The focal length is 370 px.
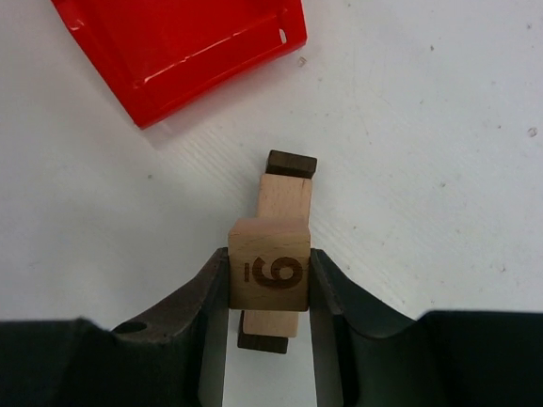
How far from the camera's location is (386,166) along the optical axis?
0.248 metres

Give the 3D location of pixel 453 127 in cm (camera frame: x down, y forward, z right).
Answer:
(-5.2, 25.1, 12.4)

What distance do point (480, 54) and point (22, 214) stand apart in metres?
0.318

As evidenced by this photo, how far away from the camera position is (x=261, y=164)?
24.3 cm

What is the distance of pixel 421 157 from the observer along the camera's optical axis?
248 millimetres

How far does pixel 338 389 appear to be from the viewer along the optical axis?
0.063 meters

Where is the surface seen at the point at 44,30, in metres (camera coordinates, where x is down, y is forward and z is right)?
(-0.108, 0.231, -0.142)

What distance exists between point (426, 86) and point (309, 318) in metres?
0.206

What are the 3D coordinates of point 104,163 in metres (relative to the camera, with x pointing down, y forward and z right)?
(-0.025, 0.232, -0.105)

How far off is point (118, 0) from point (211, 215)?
0.477 feet

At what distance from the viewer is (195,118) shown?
24.1 cm

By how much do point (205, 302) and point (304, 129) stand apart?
0.173m

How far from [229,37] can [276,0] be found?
3.7 centimetres

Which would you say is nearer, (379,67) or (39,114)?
(39,114)

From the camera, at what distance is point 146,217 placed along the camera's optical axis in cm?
23.3

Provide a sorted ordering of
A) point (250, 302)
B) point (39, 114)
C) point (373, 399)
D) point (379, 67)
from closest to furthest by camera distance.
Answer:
point (373, 399), point (250, 302), point (39, 114), point (379, 67)

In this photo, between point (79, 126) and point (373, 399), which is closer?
point (373, 399)

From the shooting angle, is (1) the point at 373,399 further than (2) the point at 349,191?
No

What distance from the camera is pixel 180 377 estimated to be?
53mm

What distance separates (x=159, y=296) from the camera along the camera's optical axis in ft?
0.757

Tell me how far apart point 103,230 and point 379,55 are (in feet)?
0.700

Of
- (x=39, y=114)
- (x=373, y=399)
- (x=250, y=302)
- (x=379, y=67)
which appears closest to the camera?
(x=373, y=399)

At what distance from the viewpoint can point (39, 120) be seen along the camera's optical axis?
228 millimetres
